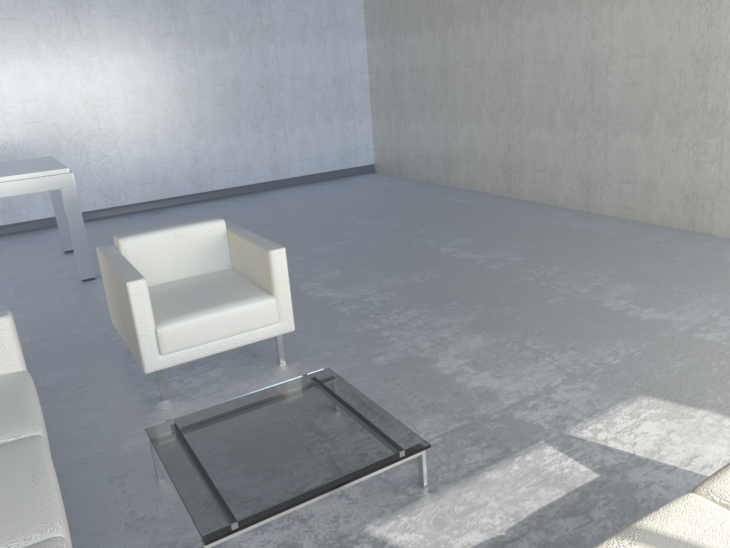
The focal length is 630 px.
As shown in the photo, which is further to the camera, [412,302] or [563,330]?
[412,302]

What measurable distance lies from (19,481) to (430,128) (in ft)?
20.9

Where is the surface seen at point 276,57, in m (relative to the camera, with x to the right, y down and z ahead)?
(-1.06, -2.61, 7.63)

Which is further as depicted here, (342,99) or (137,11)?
(342,99)

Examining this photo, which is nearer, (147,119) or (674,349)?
(674,349)

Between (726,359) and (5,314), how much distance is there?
3.09 metres

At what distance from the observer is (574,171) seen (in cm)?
574

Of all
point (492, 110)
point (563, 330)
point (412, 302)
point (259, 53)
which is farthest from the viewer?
point (259, 53)

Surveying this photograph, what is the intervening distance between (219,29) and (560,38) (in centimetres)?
383

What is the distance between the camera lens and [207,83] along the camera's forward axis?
7.27 metres

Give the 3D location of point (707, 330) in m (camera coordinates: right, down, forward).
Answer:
(1.74, 0.28, 3.20)

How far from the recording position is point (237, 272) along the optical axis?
3.50 meters

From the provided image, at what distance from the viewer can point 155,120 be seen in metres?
7.07

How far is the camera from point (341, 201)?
6.98 m

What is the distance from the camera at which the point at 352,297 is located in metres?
4.04

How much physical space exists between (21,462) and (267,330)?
1.39 m

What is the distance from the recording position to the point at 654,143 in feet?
16.4

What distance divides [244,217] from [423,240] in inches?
86.9

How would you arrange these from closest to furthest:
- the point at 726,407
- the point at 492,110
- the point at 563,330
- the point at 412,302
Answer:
the point at 726,407, the point at 563,330, the point at 412,302, the point at 492,110

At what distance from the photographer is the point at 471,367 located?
9.88ft

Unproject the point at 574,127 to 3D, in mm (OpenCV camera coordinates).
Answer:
(1868, -1304, 5626)

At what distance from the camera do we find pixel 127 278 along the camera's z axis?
2756 millimetres

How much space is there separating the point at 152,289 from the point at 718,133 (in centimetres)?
401
